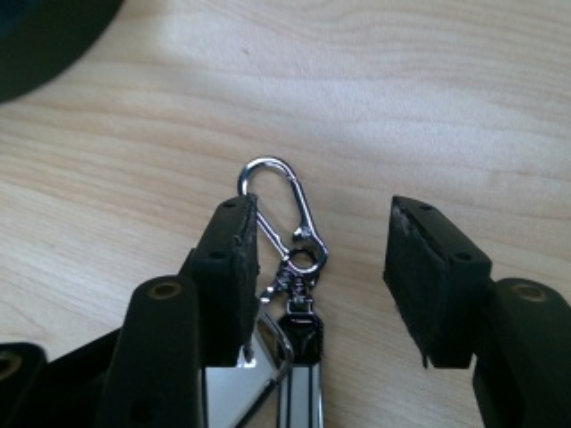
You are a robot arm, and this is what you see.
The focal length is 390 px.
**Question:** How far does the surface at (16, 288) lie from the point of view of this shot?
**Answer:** Approximately 14.4 cm.

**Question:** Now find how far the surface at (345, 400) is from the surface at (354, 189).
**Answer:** Roughly 7.6 cm in a straight line.

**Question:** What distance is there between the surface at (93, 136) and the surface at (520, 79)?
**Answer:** About 16.1 cm.

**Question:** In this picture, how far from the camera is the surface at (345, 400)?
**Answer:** Approximately 13.8 cm.

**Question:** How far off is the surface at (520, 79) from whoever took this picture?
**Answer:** It's 14.3 cm away.

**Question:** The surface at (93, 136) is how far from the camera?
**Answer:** Depth: 14.6 cm.

